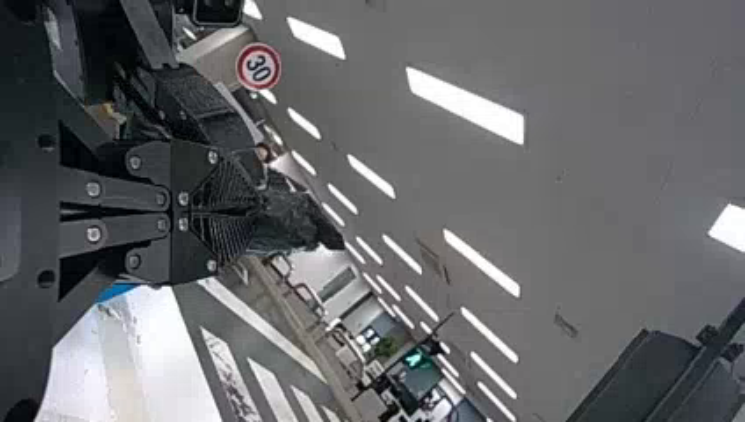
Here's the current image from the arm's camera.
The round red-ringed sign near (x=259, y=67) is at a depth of 368.8 cm.
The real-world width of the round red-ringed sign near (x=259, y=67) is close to 42.6 cm.
